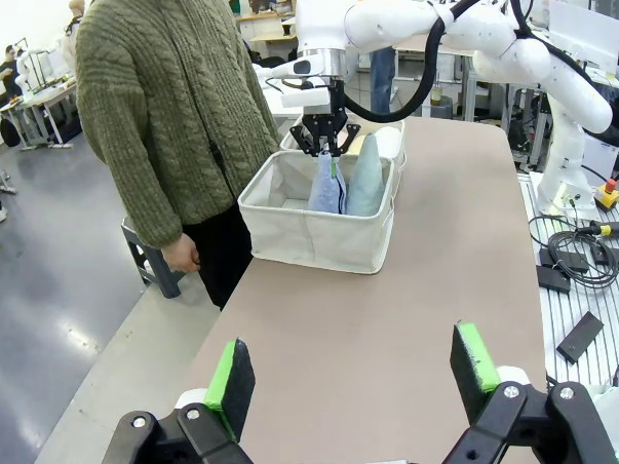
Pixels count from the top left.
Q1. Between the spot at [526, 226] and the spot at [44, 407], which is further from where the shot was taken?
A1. The spot at [44, 407]

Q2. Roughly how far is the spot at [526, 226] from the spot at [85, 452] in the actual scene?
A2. 175.6 centimetres

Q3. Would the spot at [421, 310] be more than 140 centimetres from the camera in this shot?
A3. No

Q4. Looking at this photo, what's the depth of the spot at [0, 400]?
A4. 124.5 centimetres

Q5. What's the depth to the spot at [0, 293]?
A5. 176.1 centimetres

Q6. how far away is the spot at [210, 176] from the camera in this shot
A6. 72.3 centimetres

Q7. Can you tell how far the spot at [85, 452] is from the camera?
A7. 113.9 centimetres

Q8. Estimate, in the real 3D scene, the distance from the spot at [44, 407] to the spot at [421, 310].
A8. 169.5 centimetres

